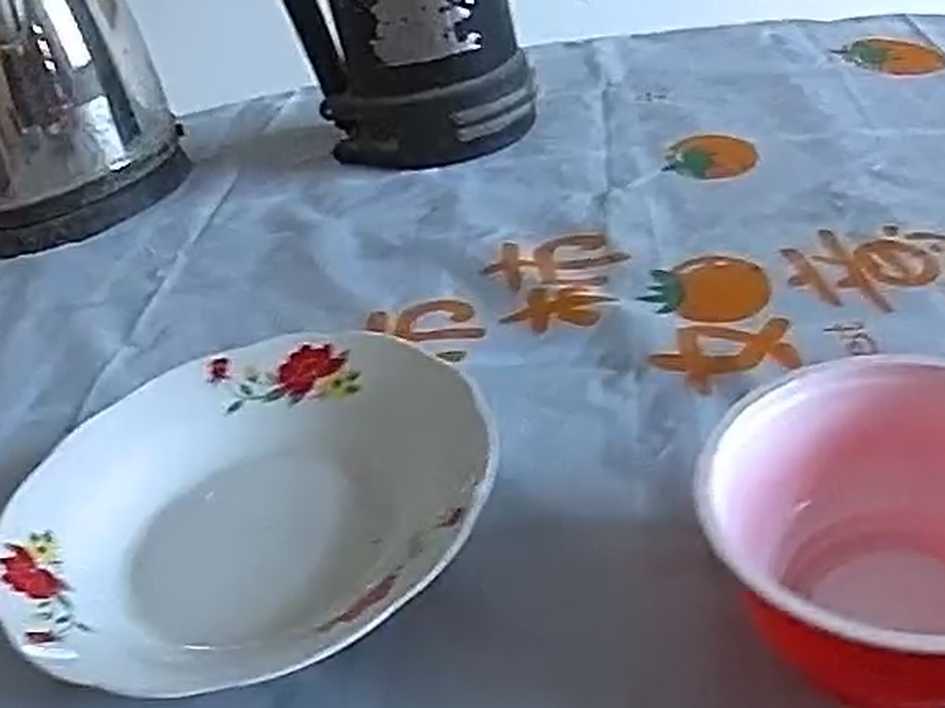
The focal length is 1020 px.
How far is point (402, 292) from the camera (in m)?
0.47
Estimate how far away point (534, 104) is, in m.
0.59
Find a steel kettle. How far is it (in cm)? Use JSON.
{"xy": [60, 127], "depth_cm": 60.9}
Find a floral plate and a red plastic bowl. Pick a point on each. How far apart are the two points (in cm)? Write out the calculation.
Floral plate: at (232, 521), depth ≈ 36.4 cm
Red plastic bowl: at (909, 521), depth ≈ 27.9 cm
Offset across the image ≈ 21.4 cm
Depth offset = 36.4 − 27.9 = 8.5 cm
Total distance = √(offset across the image² + depth offset²) = √(21.4² + 8.5²) = 23.0 cm
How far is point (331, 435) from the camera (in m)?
0.38
